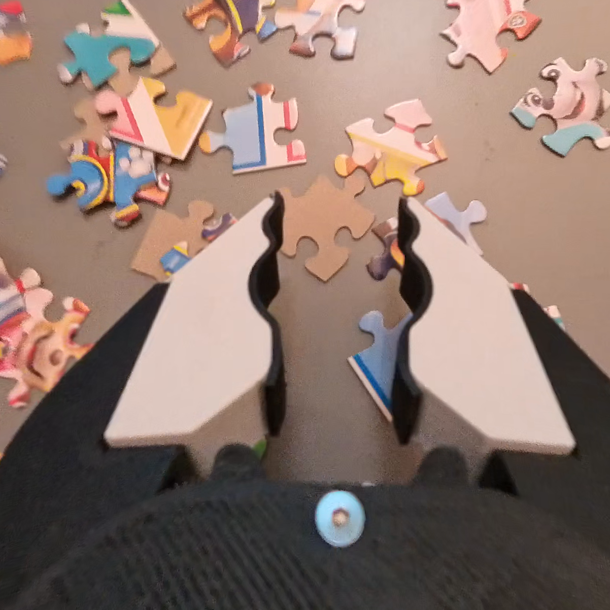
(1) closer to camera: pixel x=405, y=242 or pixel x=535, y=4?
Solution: pixel x=405, y=242
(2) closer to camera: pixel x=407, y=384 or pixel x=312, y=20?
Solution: pixel x=407, y=384
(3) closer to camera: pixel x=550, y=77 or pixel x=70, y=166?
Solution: pixel x=550, y=77
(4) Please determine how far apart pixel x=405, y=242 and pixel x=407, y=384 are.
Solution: around 2.3 in
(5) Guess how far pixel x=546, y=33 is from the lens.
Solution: around 6.7 in
